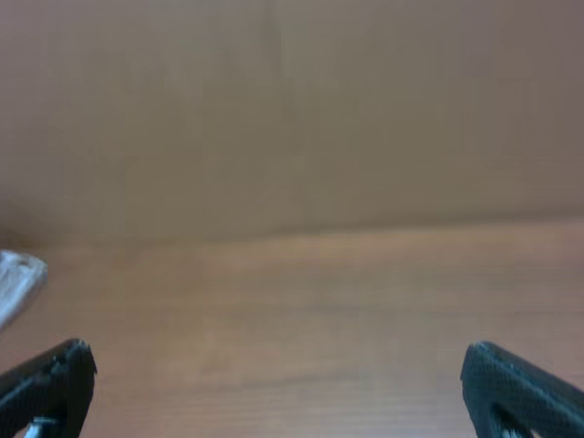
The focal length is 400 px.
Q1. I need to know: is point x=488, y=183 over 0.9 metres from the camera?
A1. no

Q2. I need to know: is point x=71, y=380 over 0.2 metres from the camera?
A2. no

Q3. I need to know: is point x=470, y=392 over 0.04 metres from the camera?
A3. yes

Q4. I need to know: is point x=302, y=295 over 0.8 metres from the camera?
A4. no

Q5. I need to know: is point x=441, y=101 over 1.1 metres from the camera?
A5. no

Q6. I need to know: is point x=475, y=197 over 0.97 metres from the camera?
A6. no

